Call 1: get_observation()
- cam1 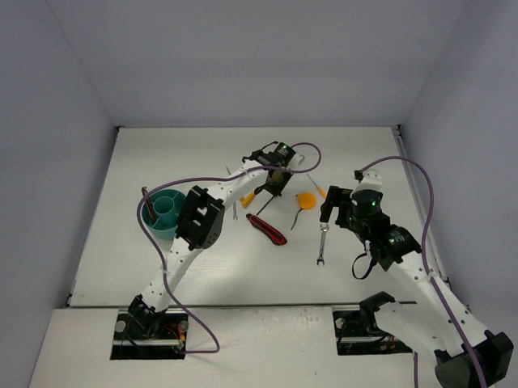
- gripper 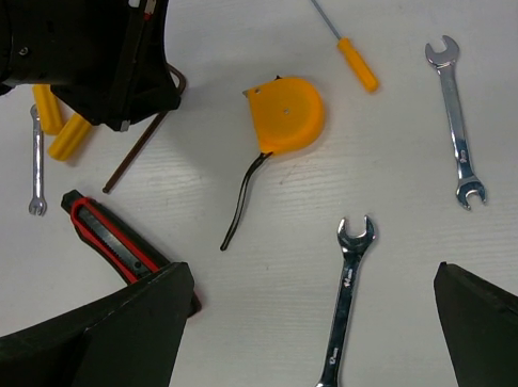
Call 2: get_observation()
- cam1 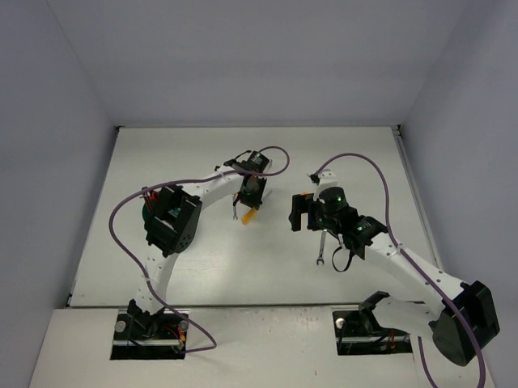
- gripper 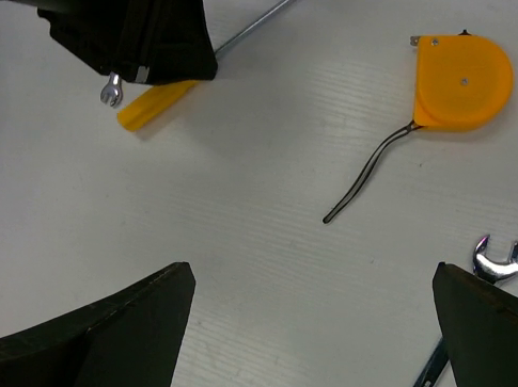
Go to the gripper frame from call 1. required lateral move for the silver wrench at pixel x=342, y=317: right
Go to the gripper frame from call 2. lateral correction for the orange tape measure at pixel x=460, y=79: 8.7 cm to the right
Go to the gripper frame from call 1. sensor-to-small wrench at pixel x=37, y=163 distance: 39.0 cm
